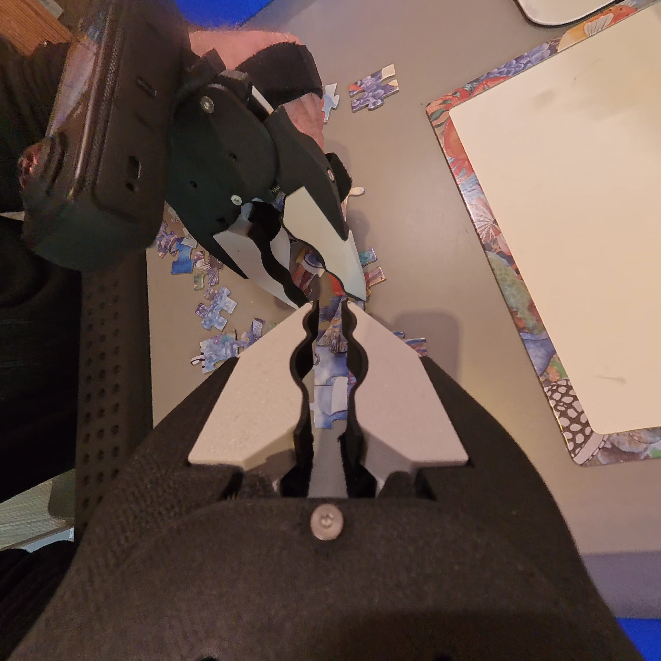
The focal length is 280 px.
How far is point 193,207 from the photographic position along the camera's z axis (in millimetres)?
163

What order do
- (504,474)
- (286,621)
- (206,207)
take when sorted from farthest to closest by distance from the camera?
(206,207) → (504,474) → (286,621)

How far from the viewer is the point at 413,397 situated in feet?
0.261

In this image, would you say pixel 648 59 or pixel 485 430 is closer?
pixel 485 430

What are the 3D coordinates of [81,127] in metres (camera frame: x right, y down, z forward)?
(-0.069, -0.056, 0.077)

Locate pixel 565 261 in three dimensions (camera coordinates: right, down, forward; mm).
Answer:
(159, -47, 188)

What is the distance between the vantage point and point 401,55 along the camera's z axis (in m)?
0.271

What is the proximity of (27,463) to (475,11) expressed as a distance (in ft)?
2.118

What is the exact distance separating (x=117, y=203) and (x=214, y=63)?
8.4 cm

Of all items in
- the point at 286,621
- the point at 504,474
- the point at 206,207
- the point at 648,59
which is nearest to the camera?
the point at 286,621

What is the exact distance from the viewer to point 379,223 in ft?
0.807

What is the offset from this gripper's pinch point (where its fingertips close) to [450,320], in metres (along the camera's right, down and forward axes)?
(0.090, 0.007, 0.056)

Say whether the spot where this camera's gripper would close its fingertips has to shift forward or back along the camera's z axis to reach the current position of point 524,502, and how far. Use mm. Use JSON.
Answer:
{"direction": "back", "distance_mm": 96}

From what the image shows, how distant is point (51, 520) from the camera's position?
55.96 inches

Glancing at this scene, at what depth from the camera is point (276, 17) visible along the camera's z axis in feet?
1.158

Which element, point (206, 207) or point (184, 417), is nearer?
point (184, 417)

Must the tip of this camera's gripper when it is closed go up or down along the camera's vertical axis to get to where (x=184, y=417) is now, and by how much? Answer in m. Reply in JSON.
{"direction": "down", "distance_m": 0.038}

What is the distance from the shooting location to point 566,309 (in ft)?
0.600

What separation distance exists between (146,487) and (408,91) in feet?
1.138

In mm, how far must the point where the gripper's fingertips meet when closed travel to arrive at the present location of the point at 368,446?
94

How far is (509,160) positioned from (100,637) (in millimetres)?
300

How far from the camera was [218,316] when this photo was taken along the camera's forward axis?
294 mm

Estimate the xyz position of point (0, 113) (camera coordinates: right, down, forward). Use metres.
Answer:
(-0.323, -0.212, 0.271)

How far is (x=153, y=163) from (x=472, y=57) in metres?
0.300

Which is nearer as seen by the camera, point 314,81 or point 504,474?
point 504,474

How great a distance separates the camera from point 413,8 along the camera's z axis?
0.907 feet

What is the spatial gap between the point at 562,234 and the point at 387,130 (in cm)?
17.7
